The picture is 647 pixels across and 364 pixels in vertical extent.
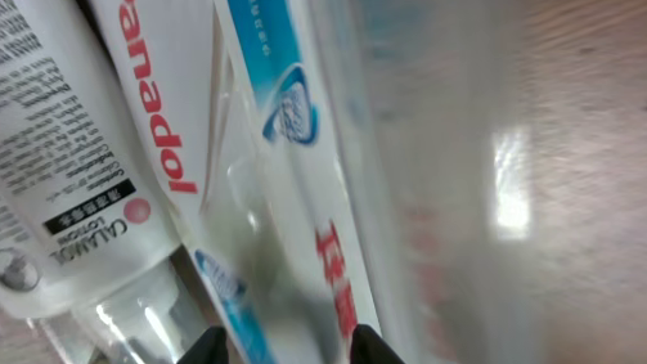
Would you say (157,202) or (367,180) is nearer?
(157,202)

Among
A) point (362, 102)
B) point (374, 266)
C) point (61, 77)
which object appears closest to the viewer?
point (61, 77)

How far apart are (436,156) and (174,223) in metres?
0.091

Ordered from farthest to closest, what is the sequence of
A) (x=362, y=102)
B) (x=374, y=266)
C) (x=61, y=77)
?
(x=374, y=266) > (x=362, y=102) > (x=61, y=77)

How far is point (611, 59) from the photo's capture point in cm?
14.8

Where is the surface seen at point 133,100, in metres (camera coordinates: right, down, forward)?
(-0.044, -0.019, 0.094)

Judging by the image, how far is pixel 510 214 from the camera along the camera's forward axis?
0.161m

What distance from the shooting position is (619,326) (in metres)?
0.188

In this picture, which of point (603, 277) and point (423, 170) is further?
point (603, 277)

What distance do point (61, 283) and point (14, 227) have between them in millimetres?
18

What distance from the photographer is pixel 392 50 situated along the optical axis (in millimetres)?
135

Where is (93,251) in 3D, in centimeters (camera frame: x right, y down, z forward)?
(-5.9, 1.8, 10.3)

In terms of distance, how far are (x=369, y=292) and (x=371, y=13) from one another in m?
0.099

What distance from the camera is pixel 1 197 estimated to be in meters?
0.094

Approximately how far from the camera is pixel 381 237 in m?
0.155

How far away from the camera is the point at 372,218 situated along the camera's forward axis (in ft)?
0.499

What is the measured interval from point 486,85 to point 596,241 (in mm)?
82

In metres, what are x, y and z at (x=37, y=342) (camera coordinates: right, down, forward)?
(-0.108, 0.061, 0.146)

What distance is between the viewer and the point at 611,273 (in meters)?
0.178

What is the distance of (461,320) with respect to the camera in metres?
0.174

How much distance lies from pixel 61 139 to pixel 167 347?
68mm

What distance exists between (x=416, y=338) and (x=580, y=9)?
13.2 centimetres

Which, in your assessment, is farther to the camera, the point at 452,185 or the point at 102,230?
the point at 452,185
